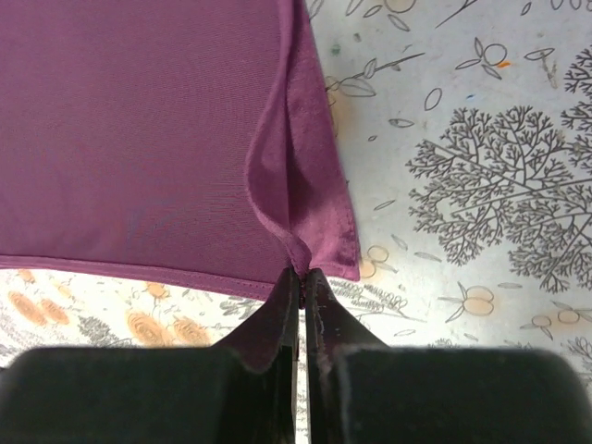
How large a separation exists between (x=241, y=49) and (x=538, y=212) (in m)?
0.111

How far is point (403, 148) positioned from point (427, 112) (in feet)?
0.047

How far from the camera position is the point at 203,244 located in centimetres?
19.7

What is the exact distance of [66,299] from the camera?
11.94 inches

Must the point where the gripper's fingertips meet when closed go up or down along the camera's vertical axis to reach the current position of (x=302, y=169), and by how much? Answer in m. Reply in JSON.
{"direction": "up", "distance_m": 0.039}

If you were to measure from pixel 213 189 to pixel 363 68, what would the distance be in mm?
82

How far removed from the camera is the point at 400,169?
138 mm

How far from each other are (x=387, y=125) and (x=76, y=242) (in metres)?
0.205

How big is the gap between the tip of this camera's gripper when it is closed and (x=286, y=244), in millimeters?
18

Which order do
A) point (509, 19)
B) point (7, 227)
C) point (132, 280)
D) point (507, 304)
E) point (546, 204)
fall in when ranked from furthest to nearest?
point (7, 227) > point (132, 280) > point (507, 304) > point (546, 204) > point (509, 19)

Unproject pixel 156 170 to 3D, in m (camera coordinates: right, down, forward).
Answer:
(-0.063, -0.023, 0.182)

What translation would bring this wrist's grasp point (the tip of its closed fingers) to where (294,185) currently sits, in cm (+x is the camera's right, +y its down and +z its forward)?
(-0.3, -3.4, 0.5)

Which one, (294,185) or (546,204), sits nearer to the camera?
(546,204)

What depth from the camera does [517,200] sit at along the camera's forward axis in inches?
4.99

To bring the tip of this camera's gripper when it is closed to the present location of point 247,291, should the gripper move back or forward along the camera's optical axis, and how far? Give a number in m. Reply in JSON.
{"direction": "forward", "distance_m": 0.054}

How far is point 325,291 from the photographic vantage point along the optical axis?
0.115m

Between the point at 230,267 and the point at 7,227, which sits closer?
the point at 230,267

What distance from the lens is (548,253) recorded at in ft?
0.433

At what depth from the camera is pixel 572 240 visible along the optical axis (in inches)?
4.97

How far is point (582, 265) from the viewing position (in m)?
0.129

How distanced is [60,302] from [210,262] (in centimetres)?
18.1

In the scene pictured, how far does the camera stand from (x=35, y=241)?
0.266 metres

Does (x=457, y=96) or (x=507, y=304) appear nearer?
(x=457, y=96)

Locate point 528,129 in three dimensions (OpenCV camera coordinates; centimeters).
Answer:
(6.8, -2.7, 11.5)

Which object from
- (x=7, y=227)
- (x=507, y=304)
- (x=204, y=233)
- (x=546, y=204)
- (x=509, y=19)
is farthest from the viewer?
(x=7, y=227)

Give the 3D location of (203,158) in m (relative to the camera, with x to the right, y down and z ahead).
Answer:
(-0.038, -0.026, 0.167)

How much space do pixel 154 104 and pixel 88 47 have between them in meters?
0.034
